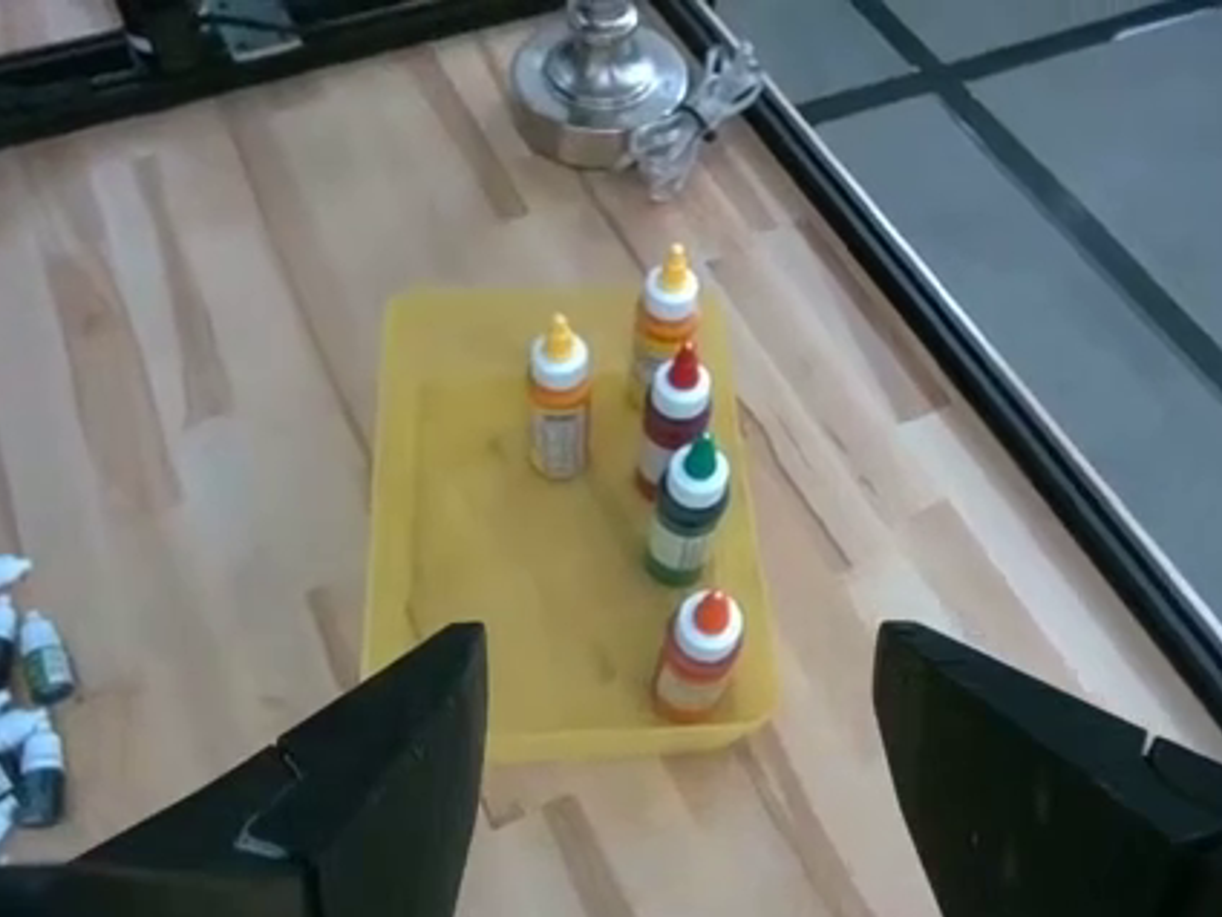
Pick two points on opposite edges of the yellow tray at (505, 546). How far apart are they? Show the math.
Real size ≈ 25.3 cm
Opposite edges: (563, 293), (570, 757)
Size in the image = √((570 − 563)² + (757 − 293)²) = 464 px
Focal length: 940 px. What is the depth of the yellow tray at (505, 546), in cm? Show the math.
Distance = focal length × real size / size in the image = 940 × 25.3 / 464 = 51.3 cm
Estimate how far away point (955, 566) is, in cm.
52.0
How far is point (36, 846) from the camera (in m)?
0.42
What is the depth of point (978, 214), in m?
1.86
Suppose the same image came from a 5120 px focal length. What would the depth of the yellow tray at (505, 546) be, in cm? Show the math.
Distance = focal length × real size / size in the image = 5120 × 25.3 / 464 = 279.2 cm
